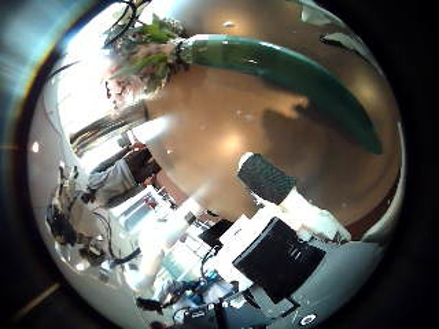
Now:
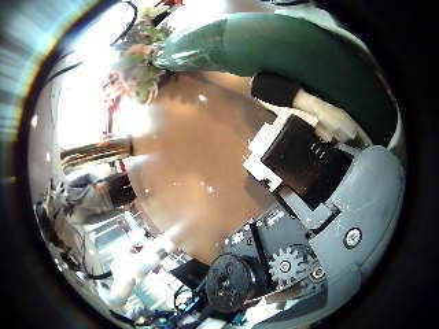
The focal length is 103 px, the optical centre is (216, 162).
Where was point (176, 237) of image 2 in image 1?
[204, 197]
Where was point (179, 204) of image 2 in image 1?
[208, 153]
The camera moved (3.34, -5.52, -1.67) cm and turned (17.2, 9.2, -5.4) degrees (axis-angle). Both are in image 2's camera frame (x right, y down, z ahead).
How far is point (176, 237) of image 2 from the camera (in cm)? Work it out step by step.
In image 1: (204, 197)
Lens distortion: too large to triangulate
Estimated depth ≈ 29.1 cm
